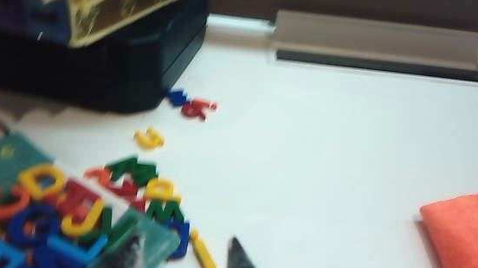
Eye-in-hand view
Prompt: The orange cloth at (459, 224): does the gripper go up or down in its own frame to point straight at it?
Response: down

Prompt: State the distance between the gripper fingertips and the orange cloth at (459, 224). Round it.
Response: approximately 30 cm

